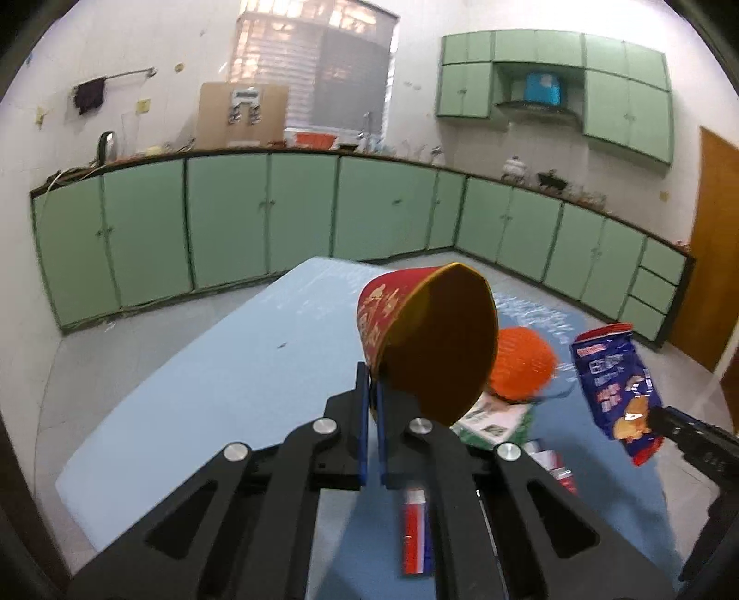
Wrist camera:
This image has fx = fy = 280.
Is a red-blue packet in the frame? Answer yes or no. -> Yes
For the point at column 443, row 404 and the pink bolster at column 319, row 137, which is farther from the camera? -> Can't see any pink bolster
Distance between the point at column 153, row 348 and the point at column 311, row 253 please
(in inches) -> 42.2 inches
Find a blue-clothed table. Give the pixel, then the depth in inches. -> column 208, row 369, 10.0 inches
